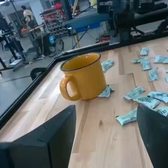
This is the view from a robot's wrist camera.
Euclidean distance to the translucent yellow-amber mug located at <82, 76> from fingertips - 226 mm
